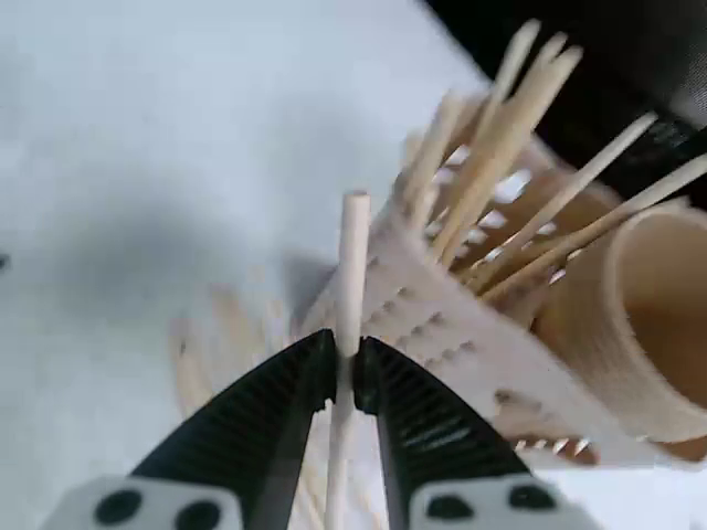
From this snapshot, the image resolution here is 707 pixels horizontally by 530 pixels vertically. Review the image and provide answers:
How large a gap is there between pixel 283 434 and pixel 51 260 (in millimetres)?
224

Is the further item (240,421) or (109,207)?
(109,207)

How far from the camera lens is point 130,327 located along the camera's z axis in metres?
0.266

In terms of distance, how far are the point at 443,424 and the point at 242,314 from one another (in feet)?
0.691

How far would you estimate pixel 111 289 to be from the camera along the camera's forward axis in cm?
26.7

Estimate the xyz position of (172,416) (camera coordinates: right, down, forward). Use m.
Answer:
(-0.100, 0.079, 0.262)

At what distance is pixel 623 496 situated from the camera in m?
0.331

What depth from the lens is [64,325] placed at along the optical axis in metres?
0.255

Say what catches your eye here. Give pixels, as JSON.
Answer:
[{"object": "basket", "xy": [431, 320]}]

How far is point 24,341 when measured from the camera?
24.6cm

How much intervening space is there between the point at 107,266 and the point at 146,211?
0.037m

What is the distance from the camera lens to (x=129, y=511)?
0.073 m

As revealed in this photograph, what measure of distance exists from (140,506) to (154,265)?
0.224 meters

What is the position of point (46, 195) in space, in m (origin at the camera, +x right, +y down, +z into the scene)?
(-0.168, -0.037, 0.266)

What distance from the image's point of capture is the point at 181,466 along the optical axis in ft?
0.279

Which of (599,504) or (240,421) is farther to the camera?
(599,504)

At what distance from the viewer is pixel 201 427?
0.312 feet
